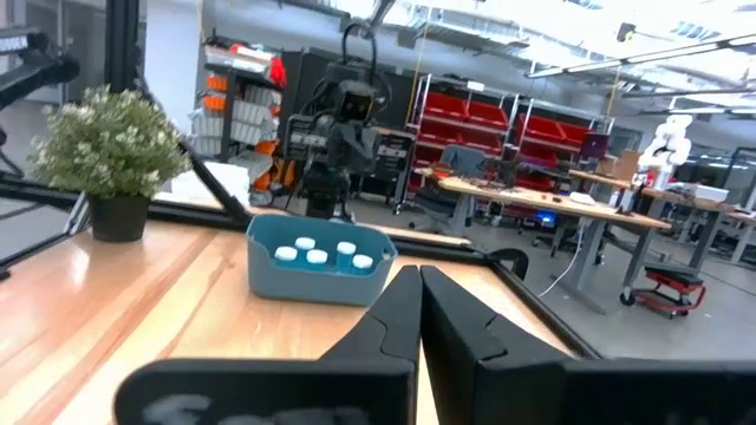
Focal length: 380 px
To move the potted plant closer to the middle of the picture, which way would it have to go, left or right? right
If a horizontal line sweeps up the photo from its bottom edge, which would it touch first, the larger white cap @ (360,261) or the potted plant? the larger white cap
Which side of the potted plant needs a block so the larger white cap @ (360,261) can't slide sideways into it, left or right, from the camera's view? right
